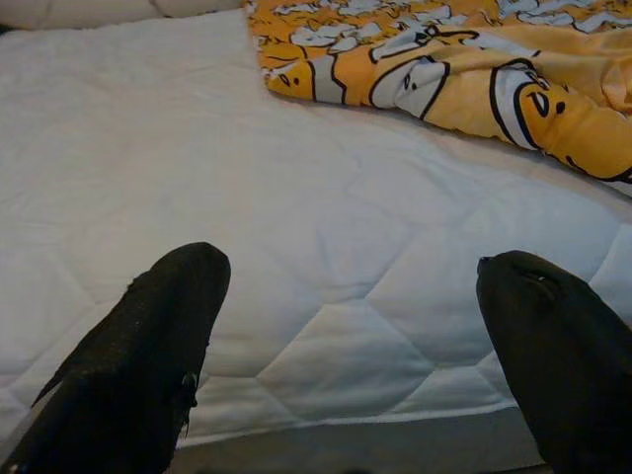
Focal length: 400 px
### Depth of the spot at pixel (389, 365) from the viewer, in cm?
Somewhere near 33.0 cm.

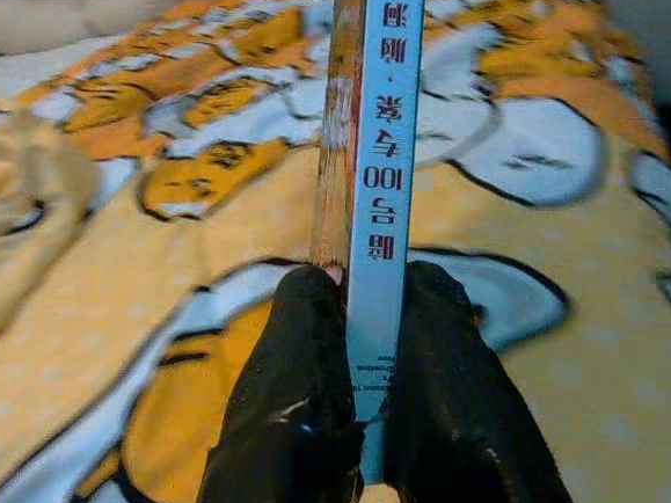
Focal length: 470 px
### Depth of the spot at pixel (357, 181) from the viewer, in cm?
Somewhere near 7.3 cm.

